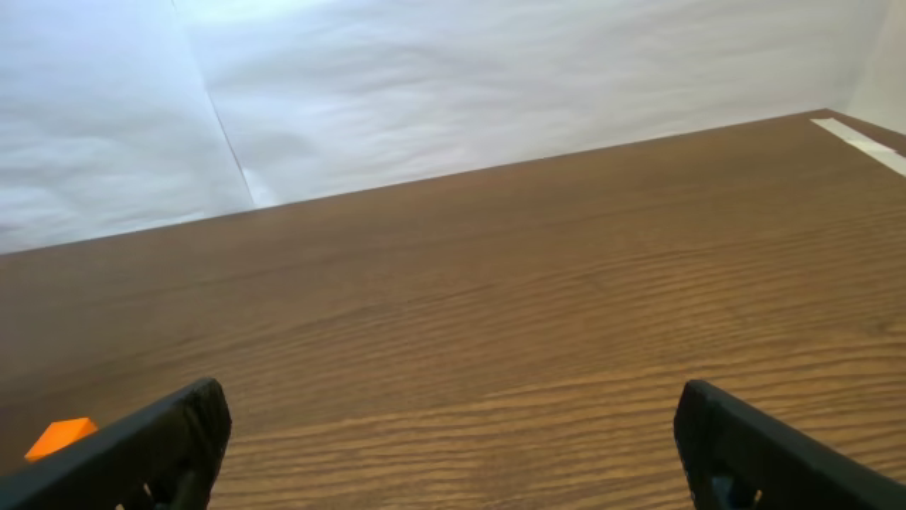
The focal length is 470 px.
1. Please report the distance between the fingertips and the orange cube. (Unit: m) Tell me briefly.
Roughly 0.347 m.
